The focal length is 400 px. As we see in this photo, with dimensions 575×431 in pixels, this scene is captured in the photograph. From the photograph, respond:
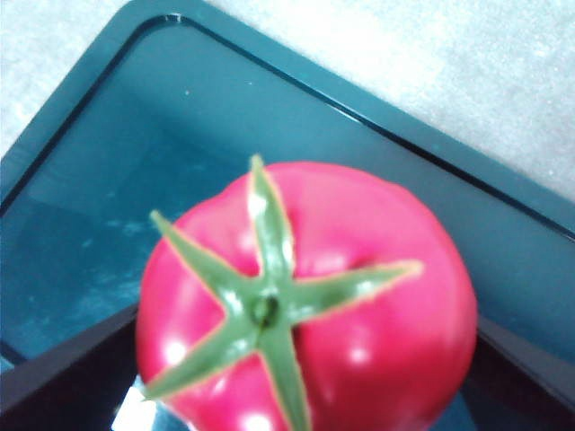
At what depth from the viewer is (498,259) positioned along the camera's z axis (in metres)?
0.142

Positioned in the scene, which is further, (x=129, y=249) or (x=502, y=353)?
(x=129, y=249)

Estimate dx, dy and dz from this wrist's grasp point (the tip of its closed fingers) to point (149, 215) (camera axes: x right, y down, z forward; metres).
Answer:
(-0.055, -0.029, 0.029)

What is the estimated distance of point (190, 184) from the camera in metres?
0.153

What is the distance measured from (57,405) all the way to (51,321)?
7.5cm

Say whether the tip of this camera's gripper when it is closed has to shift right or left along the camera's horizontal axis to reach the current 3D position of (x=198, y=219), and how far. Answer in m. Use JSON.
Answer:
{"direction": "left", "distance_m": 0.021}

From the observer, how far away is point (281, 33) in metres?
0.166

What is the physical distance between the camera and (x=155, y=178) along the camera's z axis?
0.155 meters

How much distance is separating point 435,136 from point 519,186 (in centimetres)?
3.4

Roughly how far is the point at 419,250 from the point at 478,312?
7.7 centimetres

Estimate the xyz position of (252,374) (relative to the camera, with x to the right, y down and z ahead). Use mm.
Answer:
(-7, 28, 70)

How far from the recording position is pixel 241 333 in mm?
69

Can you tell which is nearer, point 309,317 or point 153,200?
point 309,317

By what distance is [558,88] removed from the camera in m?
0.155

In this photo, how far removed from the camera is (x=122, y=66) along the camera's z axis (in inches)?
6.46

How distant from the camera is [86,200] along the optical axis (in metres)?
0.154

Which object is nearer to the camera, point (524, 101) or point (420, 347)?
point (420, 347)

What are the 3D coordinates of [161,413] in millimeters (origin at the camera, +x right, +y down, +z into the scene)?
(-45, 67, 137)

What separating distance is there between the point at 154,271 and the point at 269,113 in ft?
0.300

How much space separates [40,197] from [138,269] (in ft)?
0.159

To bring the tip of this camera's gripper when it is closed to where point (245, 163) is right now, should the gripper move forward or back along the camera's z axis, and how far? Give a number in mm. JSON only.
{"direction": "forward", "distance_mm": 31}

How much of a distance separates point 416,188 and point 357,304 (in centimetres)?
8.9

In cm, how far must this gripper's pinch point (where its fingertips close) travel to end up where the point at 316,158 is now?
5.9

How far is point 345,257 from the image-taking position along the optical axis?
0.242 feet

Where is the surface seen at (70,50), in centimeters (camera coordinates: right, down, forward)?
(-9.3, -6.8, 17.0)
